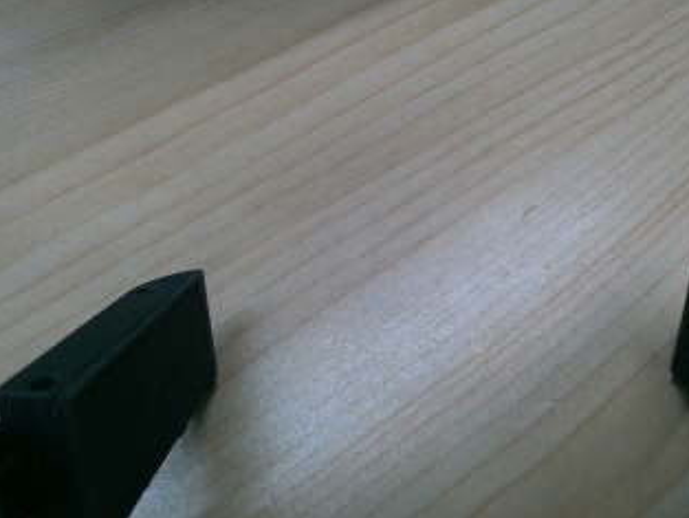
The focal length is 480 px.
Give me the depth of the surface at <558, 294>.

12.2 centimeters

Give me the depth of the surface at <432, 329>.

12.2 centimeters

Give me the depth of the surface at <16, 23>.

20.3 centimeters

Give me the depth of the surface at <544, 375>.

11.3 centimeters

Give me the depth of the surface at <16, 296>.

14.0 centimeters

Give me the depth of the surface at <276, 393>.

11.9 centimeters

